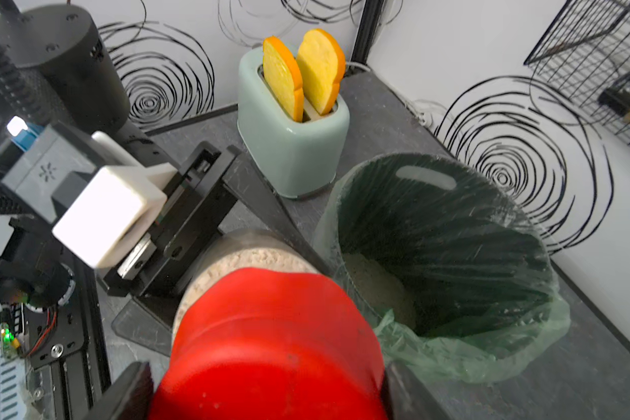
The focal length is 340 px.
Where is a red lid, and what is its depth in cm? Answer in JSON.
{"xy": [267, 413], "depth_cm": 7.5}
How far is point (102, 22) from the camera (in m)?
0.58
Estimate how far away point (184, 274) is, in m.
0.21
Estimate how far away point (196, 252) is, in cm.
20.6
